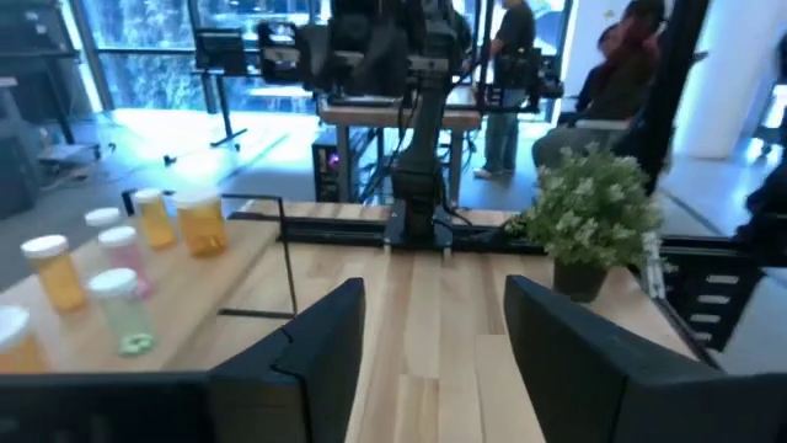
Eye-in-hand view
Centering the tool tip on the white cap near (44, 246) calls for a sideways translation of 28.9 centimetres left.
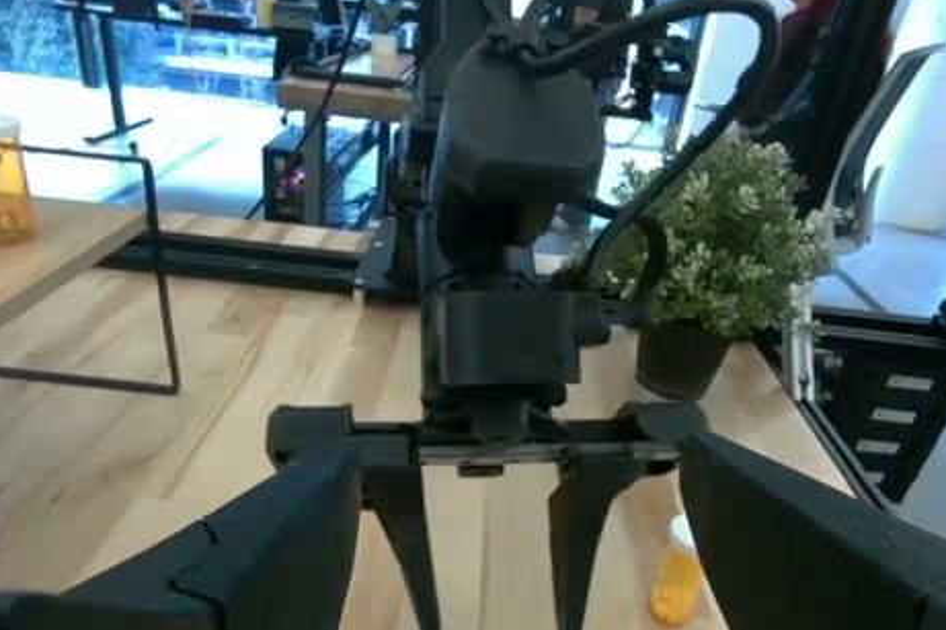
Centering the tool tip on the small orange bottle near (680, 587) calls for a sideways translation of 11.0 centimetres right.
